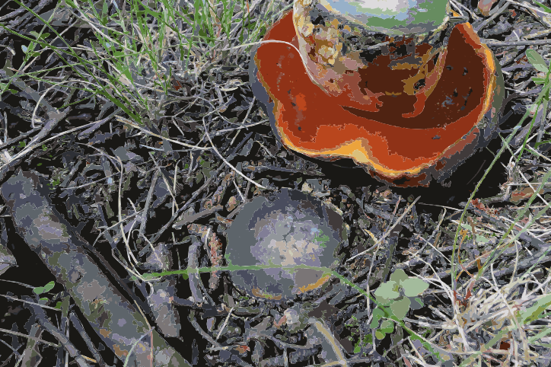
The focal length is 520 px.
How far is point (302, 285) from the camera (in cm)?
26.0
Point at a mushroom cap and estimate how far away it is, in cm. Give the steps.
Location: (373, 137)
Opposite edges: (259, 100), (496, 123)
Apparent size = √((496 − 259)² + (123 − 100)²) = 238 px
Actual size ≈ 12.4 cm
Depth = focal length × actual size / apparent size = 520 × 12.4 / 238 = 27.1 cm
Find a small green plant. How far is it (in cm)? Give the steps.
Location: (396, 301)
Opposite edges: (375, 334), (413, 278)
Apparent size = √((413 − 375)² + (334 − 278)²) = 68 px
Actual size ≈ 3.2 cm
Depth = focal length × actual size / apparent size = 520 × 3.2 / 68 = 24.5 cm
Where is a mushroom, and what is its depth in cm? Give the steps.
Location: (377, 71)
Opposite edges: (281, 19), (492, 135)
Apparent size = √((492 − 281)² + (135 − 19)²) = 241 px
Actual size ≈ 11.7 cm
Depth = focal length × actual size / apparent size = 520 × 11.7 / 241 = 25.2 cm
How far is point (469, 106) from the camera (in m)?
0.268
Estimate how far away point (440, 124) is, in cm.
26.7
